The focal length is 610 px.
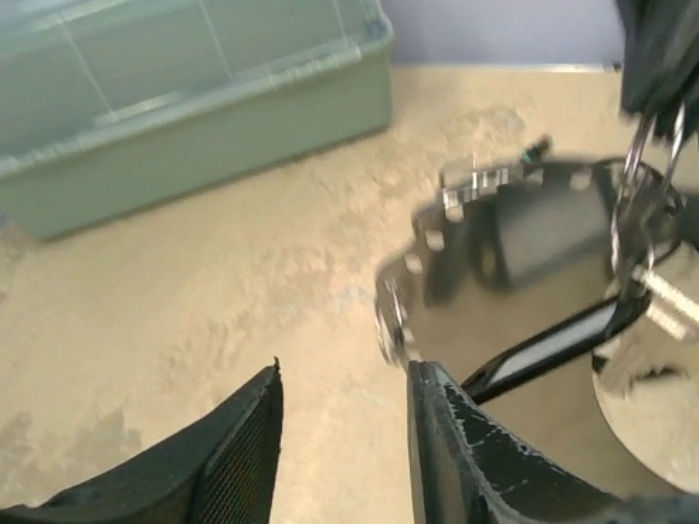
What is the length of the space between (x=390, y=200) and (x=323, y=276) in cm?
10.6

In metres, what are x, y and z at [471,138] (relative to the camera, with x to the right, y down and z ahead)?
(0.127, -0.128, 0.626)

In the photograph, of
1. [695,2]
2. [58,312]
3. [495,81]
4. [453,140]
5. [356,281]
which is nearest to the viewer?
[695,2]

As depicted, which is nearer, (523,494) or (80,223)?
(523,494)

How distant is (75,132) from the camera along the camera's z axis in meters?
0.560

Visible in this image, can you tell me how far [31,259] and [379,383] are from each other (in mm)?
400

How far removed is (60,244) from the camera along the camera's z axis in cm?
64.6

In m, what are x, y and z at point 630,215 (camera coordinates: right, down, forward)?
(0.052, -0.009, 0.110)

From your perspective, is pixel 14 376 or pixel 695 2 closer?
pixel 695 2

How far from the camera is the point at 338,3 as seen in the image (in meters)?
0.541

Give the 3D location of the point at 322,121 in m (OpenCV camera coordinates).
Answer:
(-0.026, -0.142, 0.620)

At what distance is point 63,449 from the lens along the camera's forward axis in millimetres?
481

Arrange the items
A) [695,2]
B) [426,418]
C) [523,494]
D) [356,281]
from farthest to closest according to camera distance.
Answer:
[356,281] > [426,418] > [695,2] > [523,494]

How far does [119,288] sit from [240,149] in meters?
0.177

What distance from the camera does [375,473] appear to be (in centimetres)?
41.5

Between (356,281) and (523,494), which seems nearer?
(523,494)

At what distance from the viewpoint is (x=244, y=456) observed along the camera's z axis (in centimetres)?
10.1

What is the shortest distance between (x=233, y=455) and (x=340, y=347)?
0.397 meters

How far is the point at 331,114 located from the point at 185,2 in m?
0.169

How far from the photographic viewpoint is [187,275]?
1.893 feet

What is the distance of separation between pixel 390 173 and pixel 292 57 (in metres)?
0.145

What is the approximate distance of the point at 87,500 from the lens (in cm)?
7.0

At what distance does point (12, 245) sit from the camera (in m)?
0.661
